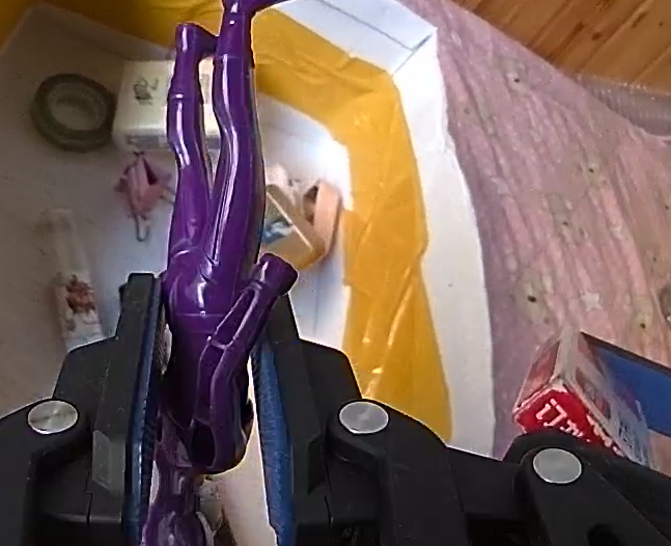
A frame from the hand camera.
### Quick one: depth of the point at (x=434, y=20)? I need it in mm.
613 mm

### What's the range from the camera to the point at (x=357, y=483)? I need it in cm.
8.1 cm

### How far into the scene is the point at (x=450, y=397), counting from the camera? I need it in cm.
24.8 cm

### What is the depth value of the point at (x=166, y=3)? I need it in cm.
33.1 cm

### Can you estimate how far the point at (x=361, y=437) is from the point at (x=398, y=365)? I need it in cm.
20.4 cm

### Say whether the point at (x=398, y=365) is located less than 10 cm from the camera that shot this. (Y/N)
N

